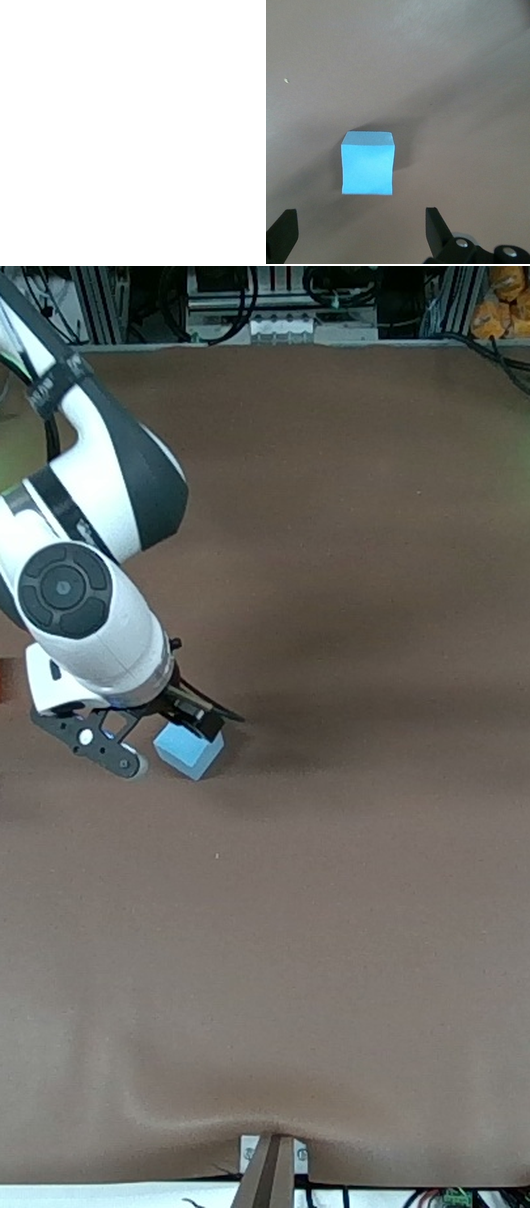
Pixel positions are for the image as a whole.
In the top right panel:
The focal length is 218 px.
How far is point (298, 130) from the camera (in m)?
0.29
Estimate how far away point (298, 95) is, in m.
0.27
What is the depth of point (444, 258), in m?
0.09
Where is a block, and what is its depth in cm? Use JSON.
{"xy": [367, 163], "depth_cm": 21.4}
